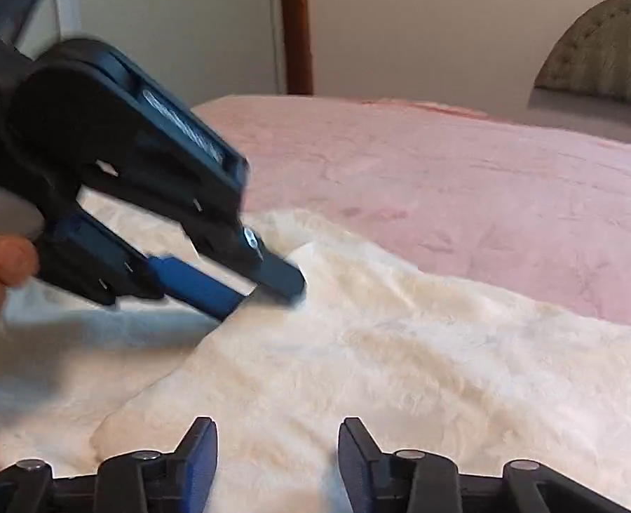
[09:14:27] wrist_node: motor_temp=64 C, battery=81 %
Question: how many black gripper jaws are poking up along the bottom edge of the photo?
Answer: There are two of them.

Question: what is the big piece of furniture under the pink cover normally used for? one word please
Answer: sleeping

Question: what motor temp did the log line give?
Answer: The motor temp was 64 C.

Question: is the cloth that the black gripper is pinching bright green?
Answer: No, it's a cream or off-white colour.

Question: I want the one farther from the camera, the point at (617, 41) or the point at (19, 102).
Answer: the point at (617, 41)

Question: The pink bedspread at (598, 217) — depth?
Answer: 16.2 inches

